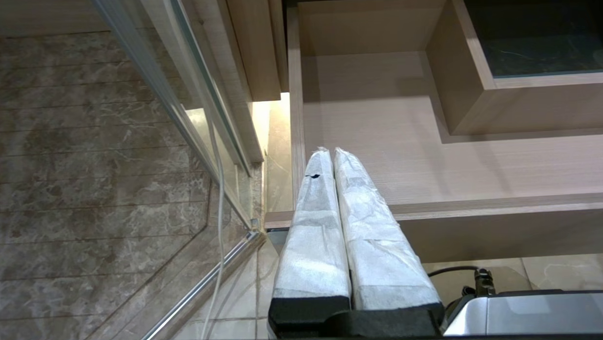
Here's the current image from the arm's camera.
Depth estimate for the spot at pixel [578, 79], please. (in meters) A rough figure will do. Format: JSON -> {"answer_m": 0.44}
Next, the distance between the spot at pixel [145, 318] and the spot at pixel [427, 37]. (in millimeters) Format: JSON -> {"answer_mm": 729}
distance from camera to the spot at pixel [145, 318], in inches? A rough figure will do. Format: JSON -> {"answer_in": 23}
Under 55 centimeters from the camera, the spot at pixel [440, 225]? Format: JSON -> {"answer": true}
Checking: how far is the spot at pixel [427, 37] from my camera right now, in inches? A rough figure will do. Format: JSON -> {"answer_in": 22}
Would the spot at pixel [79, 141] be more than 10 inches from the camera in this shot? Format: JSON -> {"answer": true}
